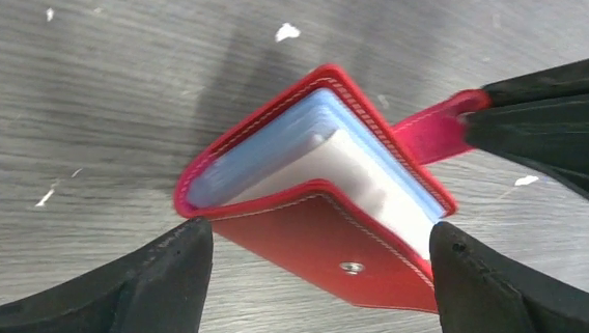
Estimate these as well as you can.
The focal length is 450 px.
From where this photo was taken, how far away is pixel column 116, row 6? 14.8 cm
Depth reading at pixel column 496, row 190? 30.2 cm
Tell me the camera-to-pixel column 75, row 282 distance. 9.6 cm
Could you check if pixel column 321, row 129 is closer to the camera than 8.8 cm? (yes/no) no
